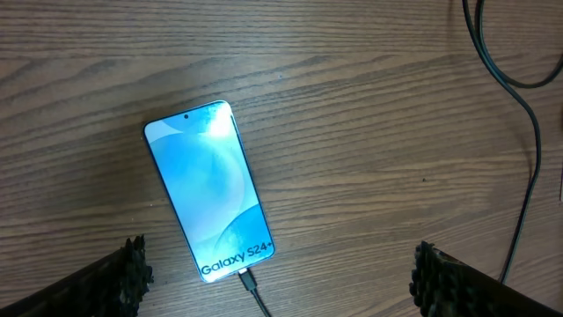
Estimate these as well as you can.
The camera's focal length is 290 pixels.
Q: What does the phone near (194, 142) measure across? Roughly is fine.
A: ~7 cm
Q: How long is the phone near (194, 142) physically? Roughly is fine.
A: ~15 cm
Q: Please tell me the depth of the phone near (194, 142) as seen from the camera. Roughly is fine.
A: ~24 cm
